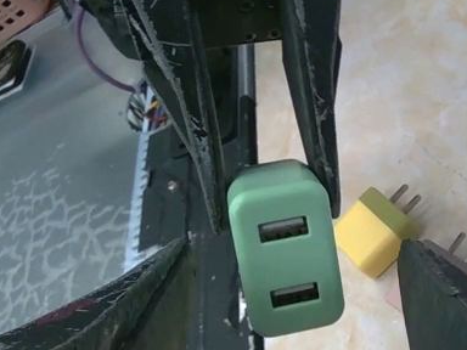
Is the teal two-prong plug at <281, 226> less than 1.2 centimetres wide from edge to edge? True or false?
false
left or right: which way does the teal two-prong plug at <281, 226> go to reach the yellow plug at <375, 224>?
right
With respect to the yellow plug at <375, 224>, where is the teal two-prong plug at <281, 226> in depth from the camera: farther or closer?
closer
